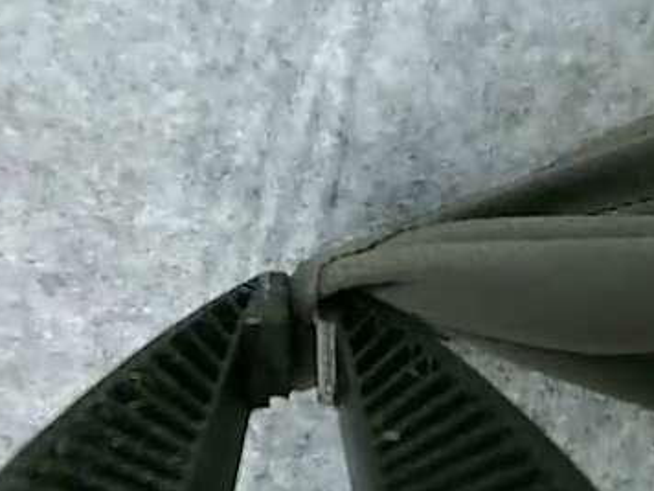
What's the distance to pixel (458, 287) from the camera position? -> 13.0 centimetres
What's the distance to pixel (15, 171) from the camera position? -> 13.8 centimetres
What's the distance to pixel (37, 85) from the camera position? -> 13.3 centimetres
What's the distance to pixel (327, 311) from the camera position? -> 12.4 centimetres
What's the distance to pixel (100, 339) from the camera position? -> 14.8 centimetres
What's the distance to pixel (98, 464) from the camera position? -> 9.1 centimetres
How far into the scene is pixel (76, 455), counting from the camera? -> 9.2 centimetres
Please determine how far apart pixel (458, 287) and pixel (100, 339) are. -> 6.3 centimetres
